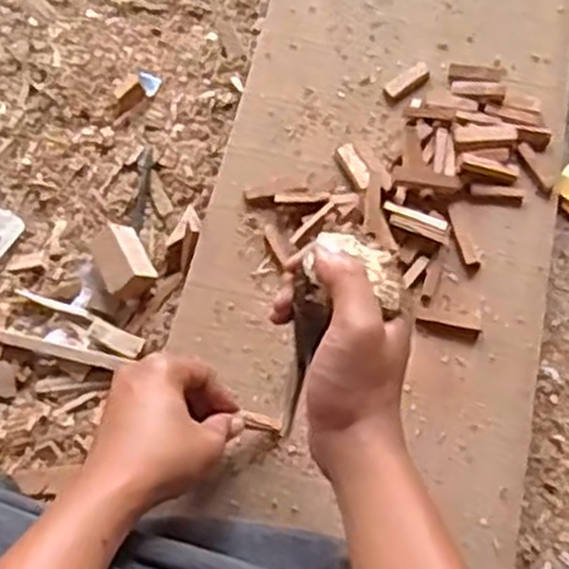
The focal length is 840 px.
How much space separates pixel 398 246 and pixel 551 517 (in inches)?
9.14

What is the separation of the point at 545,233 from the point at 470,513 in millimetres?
230

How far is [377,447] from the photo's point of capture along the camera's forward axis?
0.42 m

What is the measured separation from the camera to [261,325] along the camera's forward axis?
0.65 m

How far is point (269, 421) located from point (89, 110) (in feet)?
1.15

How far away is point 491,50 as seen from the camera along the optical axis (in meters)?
0.73

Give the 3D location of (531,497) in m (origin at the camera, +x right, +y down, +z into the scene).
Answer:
(0.188, 0.160, 0.656)

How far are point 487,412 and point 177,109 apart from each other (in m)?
0.38

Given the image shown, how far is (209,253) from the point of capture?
26.54 inches

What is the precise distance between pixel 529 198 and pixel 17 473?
0.47 metres

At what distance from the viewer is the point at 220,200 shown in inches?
26.97

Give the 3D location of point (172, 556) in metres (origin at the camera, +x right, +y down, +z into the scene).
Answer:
(-0.067, 0.161, 0.517)

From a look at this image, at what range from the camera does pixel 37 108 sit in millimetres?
778

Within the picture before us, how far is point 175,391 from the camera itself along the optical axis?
0.55 metres

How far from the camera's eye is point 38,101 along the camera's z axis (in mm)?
779

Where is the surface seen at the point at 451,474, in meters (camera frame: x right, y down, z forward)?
(0.121, 0.137, 0.626)

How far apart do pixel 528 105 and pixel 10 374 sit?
1.605ft

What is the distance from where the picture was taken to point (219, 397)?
595 mm
